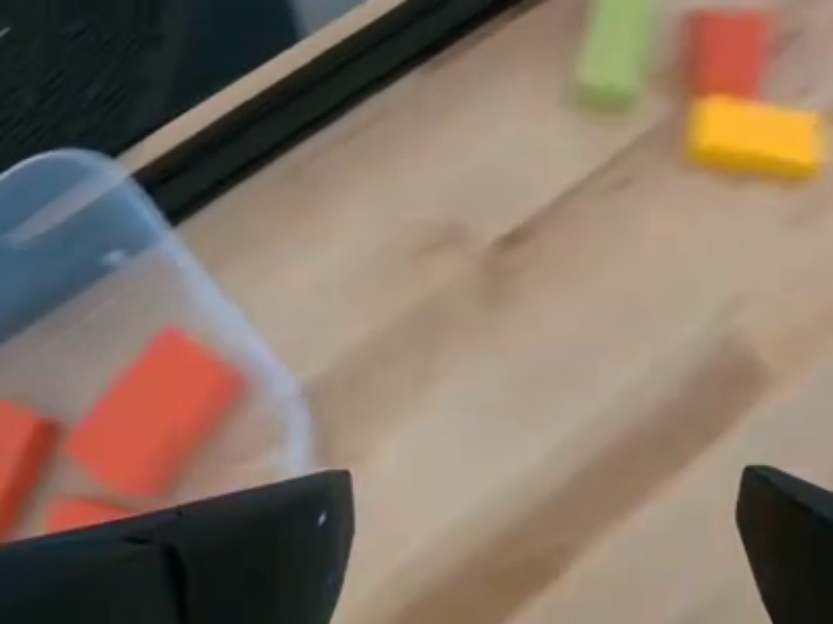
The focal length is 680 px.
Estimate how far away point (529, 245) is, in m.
0.311
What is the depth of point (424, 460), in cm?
28.7
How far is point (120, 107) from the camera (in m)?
0.614
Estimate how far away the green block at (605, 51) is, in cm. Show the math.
True span ≈ 3.4 cm
Endpoints: (580, 48), (651, 57)
Span in pixels = sqrt((651 - 580)^2 + (57 - 48)^2) = 72 px
Depth = focal length * true span / span in pixels = 680 * 3.4 / 72 = 32.1 cm
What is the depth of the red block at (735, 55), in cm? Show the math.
True span ≈ 3.5 cm
Endpoints: (692, 55), (765, 55)
Span in pixels = 765 - 692 = 73 px
Depth = focal length * true span / span in pixels = 680 * 3.5 / 73 = 32.6 cm
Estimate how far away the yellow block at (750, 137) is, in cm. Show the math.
True span ≈ 6.5 cm
Endpoints: (690, 126), (825, 151)
Span in pixels = sqrt((825 - 690)^2 + (151 - 126)^2) = 137 px
Depth = focal length * true span / span in pixels = 680 * 6.5 / 137 = 32.3 cm
